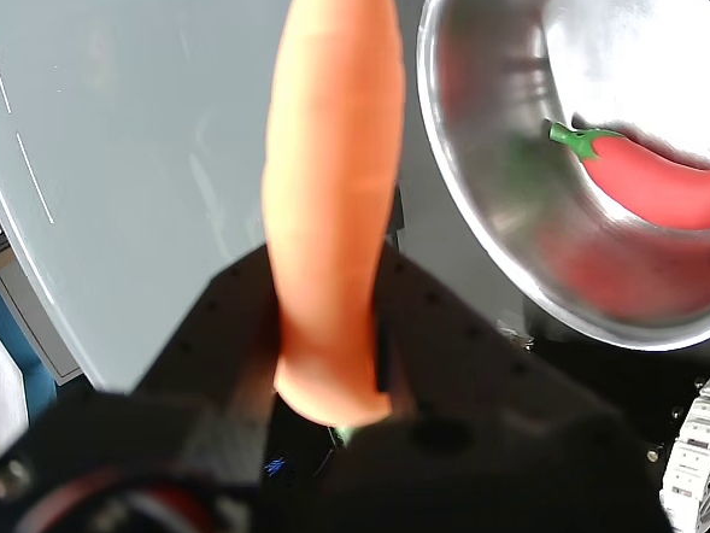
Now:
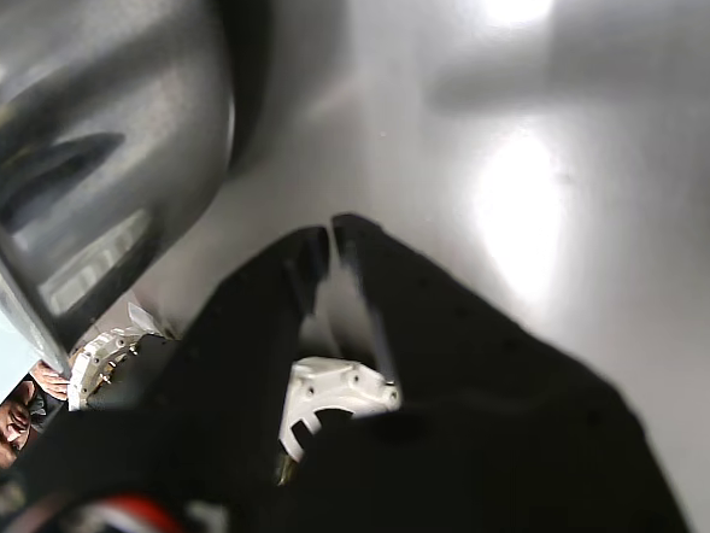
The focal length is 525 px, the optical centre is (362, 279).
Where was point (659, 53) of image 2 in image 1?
out of view
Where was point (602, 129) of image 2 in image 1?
out of view
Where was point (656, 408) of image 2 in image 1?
out of view
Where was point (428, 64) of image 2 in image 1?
out of view
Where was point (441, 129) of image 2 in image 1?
out of view
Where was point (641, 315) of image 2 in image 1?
out of view
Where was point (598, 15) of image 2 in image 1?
out of view
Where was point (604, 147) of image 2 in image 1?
out of view
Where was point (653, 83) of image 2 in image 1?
out of view
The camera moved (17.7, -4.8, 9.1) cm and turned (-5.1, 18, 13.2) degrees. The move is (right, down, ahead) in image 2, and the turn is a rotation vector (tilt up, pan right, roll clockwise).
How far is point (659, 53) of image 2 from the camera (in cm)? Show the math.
In image 1: out of view, so can't triangulate
Depth by eye ≈ 8.4 cm
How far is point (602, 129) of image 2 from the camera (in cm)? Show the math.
In image 1: out of view, so can't triangulate
Depth by eye ≈ 10.6 cm
